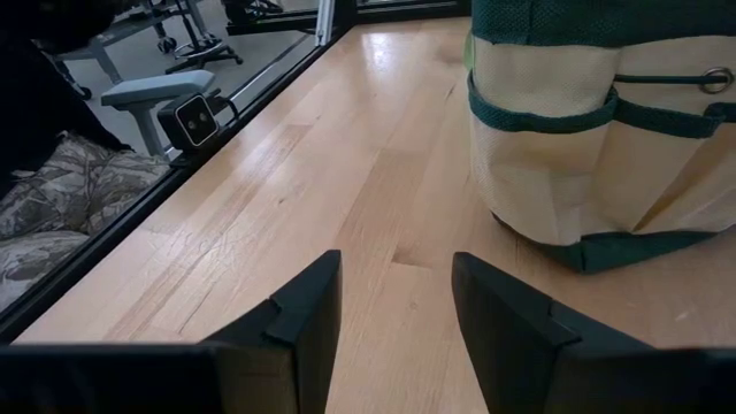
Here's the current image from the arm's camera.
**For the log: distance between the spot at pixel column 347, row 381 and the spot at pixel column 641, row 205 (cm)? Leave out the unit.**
17.4

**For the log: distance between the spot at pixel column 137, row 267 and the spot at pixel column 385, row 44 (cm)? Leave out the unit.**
46.9

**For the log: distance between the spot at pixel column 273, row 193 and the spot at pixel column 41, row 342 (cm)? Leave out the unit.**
18.4

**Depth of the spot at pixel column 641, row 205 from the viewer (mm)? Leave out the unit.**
188

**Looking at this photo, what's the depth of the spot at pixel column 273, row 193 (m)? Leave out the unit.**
0.325

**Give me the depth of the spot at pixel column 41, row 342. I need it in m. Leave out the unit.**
0.242

